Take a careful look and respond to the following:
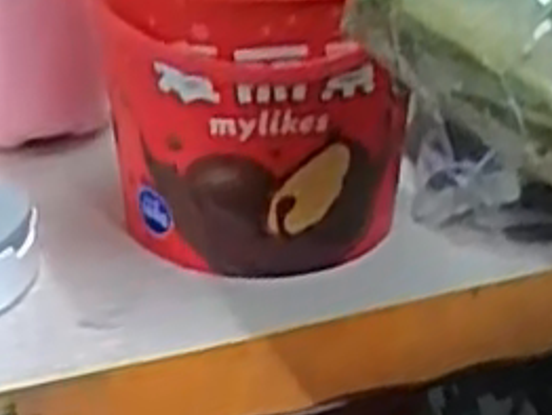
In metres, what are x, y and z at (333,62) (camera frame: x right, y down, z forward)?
(0.019, -0.048, 0.427)

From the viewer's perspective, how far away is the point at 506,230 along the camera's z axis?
0.502 meters

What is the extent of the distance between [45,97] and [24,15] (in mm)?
49

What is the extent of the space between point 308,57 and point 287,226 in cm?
6.6

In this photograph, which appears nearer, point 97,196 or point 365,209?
point 365,209

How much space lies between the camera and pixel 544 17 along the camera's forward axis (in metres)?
0.299

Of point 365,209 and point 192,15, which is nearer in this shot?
point 192,15

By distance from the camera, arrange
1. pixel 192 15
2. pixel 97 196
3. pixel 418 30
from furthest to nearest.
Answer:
pixel 97 196, pixel 192 15, pixel 418 30

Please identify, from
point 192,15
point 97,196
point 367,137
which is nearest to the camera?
point 192,15

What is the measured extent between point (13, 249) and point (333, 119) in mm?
120

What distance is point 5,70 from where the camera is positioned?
53.9 cm

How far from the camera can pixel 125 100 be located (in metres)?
0.447

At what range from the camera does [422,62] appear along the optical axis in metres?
0.327

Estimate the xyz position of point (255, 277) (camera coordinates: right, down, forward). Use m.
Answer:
(-0.007, 0.025, 0.464)

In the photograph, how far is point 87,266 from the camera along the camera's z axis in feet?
1.561

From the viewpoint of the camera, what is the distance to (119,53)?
1.437 feet

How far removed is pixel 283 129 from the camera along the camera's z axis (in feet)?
1.422

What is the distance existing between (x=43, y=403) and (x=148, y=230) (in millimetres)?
95

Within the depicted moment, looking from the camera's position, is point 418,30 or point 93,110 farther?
point 93,110

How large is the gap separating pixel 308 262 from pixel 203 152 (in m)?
0.060

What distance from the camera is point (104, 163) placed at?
0.546m

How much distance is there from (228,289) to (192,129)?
0.061 metres

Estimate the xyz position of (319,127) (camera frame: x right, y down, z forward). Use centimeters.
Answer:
(1.5, -2.7, 43.9)
